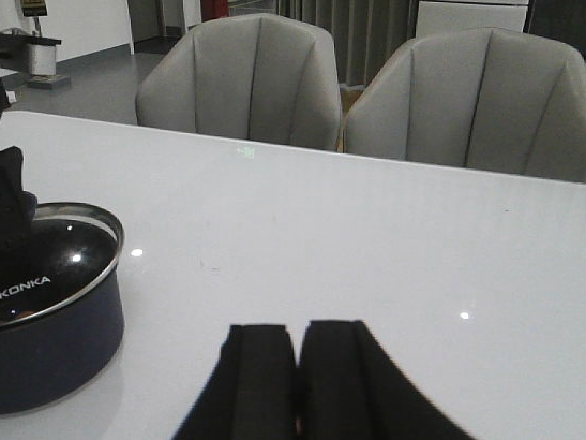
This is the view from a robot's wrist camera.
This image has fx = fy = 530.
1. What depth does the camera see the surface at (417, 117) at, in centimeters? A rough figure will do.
~109 centimeters.
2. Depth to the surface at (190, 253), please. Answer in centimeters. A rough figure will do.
~62 centimeters.
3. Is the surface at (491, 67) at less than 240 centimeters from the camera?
Yes.
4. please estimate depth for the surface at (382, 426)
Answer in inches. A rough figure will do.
~3 inches.
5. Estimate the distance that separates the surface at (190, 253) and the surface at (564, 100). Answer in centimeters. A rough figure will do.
~73 centimeters.
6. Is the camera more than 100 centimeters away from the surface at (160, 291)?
No.
